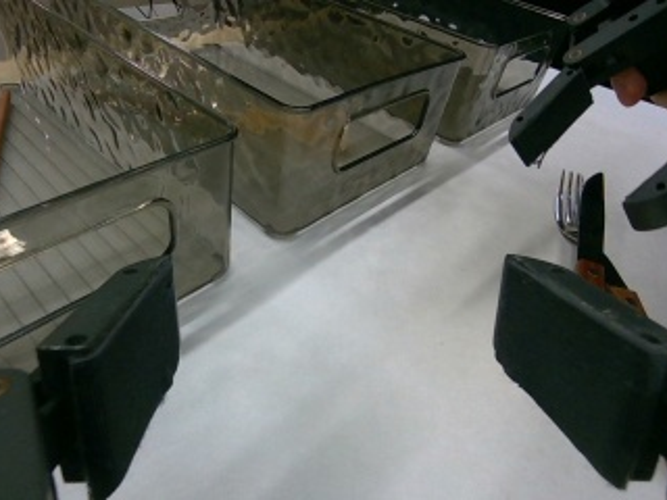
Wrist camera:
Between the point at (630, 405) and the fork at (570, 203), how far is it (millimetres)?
Approximately 282 mm.
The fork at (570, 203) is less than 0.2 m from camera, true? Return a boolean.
false
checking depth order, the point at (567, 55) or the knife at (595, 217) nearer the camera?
It's the point at (567, 55).
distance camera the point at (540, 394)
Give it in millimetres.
That's 79 mm.
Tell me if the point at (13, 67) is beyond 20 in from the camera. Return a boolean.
false
